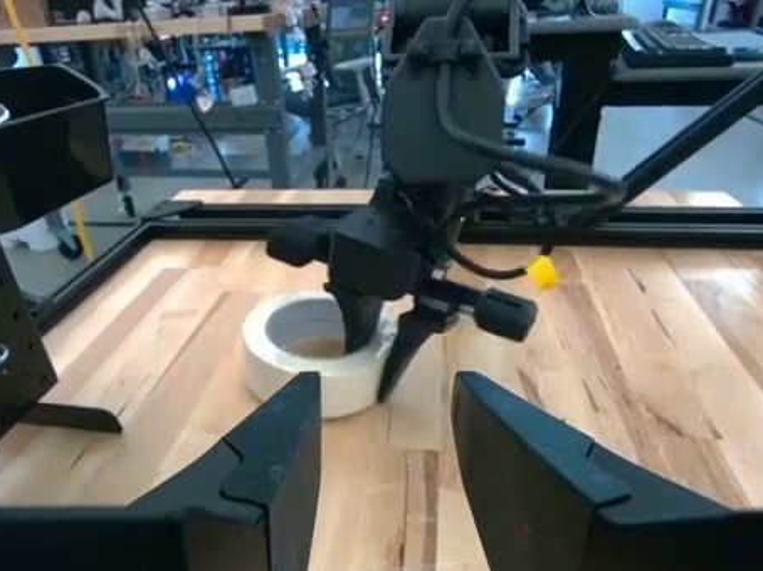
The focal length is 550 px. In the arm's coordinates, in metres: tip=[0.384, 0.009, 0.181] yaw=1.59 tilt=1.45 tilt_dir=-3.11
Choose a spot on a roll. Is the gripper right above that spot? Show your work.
Roll: at (293, 318)
Going straight down, the gripper lands: below the picture
Error right in the picture ≈ -0.060 m
Error up in the picture ≈ 0.296 m
Picture right, in the arm's axes = (cos(yaw), sin(yaw)) = (cos(1.59), sin(1.59)) = (-0.019, 1.000)
Picture up, in the arm's axes = (-sin(yaw), cos(yaw)) = (-1.000, -0.019)
Move = error right × picture right + error up × picture up = -0.060 × (-0.019, 1.000) + 0.296 × (-1.000, -0.019) = (-0.295, -0.066) m
Goal = tip + move = (0.384, 0.009) + (-0.295, -0.066) = (0.089, -0.057) m
Distance to move = √((-0.295)² + (-0.066)²) = 0.302 m
Lined up (within 0.02 m)? 0.302 ≥ 0.02, so no
